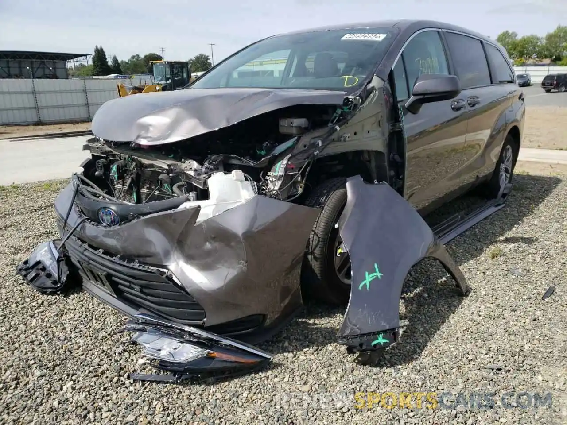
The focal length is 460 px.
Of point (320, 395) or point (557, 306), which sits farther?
point (557, 306)

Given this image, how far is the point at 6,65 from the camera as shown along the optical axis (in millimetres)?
40250

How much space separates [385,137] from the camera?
10.4 ft

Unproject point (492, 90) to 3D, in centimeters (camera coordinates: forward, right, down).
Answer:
(480, 217, -126)

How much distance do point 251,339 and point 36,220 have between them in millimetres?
3851

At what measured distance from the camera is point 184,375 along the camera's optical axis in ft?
7.54

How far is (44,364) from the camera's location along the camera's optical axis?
2.50 meters

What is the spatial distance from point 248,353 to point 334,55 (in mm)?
2288

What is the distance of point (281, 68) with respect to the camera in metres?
3.71

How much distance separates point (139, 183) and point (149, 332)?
1.05 m

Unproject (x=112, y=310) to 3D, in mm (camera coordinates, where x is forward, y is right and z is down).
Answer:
(3045, -1126, 645)

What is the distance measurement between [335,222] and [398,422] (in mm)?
1134

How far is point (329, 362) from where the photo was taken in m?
2.47

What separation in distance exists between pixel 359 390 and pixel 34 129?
22.2 metres

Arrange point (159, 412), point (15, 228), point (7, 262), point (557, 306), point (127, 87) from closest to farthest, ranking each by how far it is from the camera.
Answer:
point (159, 412)
point (557, 306)
point (7, 262)
point (15, 228)
point (127, 87)

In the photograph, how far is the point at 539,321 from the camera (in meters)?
2.88

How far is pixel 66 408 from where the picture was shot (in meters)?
2.16

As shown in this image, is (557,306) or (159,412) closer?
(159,412)

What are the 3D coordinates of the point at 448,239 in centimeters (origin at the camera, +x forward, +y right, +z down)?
(409, 145, 24)

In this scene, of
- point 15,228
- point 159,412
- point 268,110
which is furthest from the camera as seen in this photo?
point 15,228

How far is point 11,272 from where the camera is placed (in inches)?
148

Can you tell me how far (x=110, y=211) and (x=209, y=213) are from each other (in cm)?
65

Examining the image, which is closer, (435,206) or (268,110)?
(268,110)
